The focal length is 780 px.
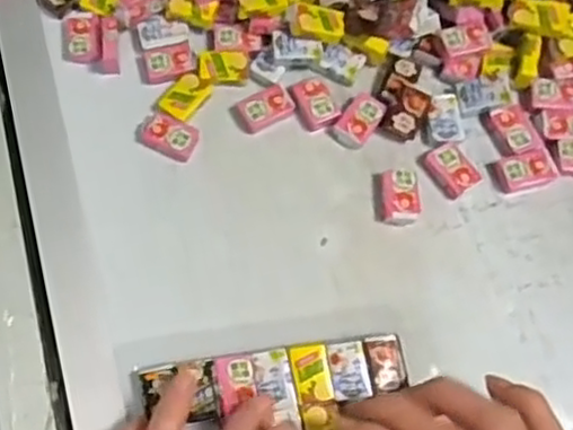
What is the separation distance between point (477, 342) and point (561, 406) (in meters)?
0.043

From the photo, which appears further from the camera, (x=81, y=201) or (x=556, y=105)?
(x=556, y=105)

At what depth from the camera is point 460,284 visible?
15.10 inches

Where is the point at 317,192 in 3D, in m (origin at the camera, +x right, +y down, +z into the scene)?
(0.015, -0.011, 0.395)

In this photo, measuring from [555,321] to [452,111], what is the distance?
0.367 feet

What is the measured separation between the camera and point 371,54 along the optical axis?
0.408m

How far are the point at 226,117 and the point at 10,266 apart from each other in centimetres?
13.1

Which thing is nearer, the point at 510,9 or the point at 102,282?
the point at 102,282

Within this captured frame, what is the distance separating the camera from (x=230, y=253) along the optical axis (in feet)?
1.225

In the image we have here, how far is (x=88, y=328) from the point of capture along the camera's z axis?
350 millimetres

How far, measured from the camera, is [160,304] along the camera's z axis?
0.359m

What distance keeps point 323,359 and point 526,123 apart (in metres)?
0.162

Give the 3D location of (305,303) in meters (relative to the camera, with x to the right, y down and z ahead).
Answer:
(0.008, 0.041, 0.368)

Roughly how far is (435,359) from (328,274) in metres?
0.060

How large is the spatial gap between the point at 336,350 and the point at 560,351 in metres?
0.103

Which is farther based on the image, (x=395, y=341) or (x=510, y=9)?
(x=510, y=9)

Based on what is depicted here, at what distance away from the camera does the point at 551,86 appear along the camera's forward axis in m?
0.421

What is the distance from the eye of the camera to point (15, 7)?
40.7 cm

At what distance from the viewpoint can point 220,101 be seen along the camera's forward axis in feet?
1.303

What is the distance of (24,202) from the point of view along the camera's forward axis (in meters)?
0.370

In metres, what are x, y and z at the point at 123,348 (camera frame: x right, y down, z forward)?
(-0.074, 0.061, 0.348)
